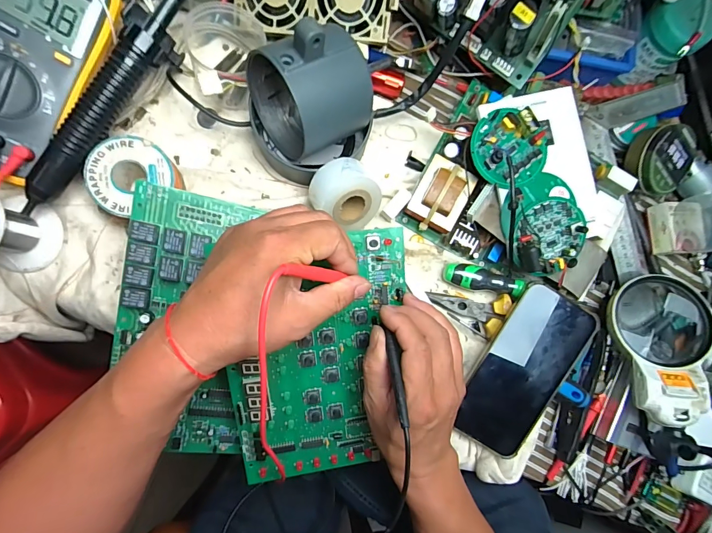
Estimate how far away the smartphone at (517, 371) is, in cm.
36.6
